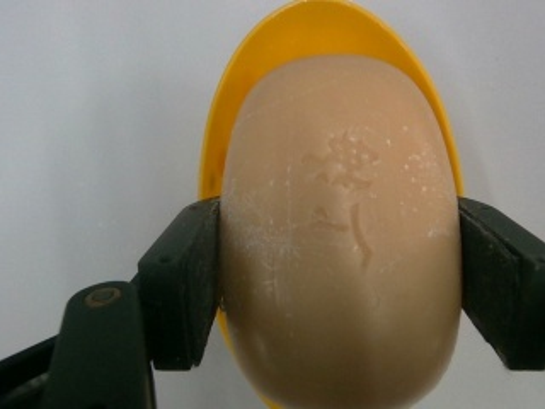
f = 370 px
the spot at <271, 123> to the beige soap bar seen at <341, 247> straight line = 3.1 cm.
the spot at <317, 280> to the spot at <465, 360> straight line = 11.7 cm.
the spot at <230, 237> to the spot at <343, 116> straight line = 3.6 cm.
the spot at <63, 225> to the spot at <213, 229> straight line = 11.6 cm.
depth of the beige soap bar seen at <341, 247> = 7.0 cm.
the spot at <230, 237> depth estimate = 8.3 cm.
